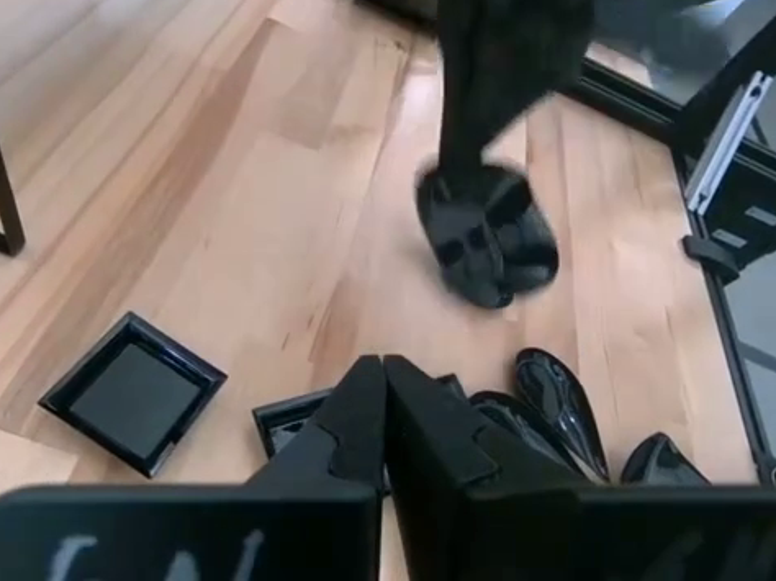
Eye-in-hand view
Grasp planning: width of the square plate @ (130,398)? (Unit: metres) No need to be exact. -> I'd put it at 0.06 metres.
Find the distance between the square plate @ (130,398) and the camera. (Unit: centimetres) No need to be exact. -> Close to 26 centimetres.
